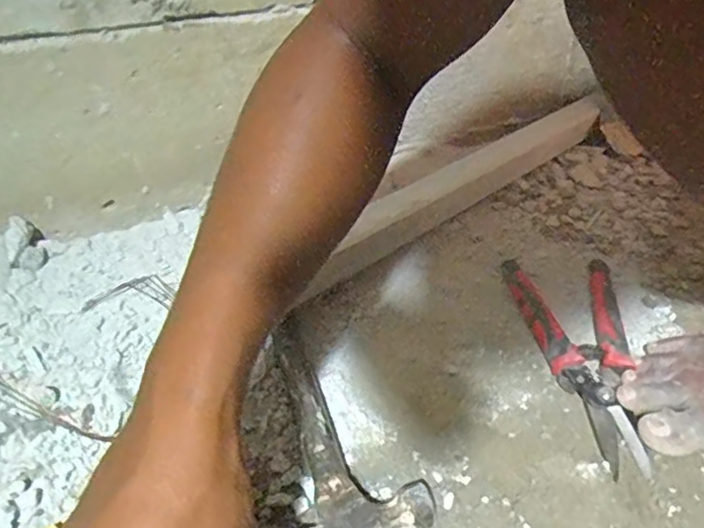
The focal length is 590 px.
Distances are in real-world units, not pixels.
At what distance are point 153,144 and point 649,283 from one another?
496mm

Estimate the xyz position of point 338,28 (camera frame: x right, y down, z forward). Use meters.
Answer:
(-0.006, -0.116, 0.294)

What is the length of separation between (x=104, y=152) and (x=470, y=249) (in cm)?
36.6

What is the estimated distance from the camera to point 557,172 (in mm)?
713

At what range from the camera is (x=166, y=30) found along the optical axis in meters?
0.549

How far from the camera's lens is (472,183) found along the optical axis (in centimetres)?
61.2

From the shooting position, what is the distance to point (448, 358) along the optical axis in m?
0.472

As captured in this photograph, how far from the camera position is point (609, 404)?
416mm

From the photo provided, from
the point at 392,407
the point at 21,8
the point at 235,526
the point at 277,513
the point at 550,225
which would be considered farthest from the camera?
the point at 550,225

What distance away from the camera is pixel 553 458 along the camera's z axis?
39.1 centimetres

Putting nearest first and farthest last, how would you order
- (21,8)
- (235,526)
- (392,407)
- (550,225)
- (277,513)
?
(235,526) < (277,513) < (392,407) < (21,8) < (550,225)

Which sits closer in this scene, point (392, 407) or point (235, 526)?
point (235, 526)

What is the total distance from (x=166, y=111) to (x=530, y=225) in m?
0.387

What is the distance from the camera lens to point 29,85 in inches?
20.95

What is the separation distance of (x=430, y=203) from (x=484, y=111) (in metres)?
0.255

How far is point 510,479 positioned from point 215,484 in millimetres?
215

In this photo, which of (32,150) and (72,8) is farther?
(32,150)

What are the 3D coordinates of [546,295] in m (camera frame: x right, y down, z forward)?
(0.178, 0.028, 0.532)

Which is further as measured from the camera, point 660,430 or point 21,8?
point 21,8

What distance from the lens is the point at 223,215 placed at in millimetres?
289

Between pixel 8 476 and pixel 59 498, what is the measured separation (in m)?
0.044

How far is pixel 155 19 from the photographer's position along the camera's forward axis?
0.540 metres

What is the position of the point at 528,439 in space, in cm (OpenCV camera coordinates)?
(12.3, 12.2, 40.6)
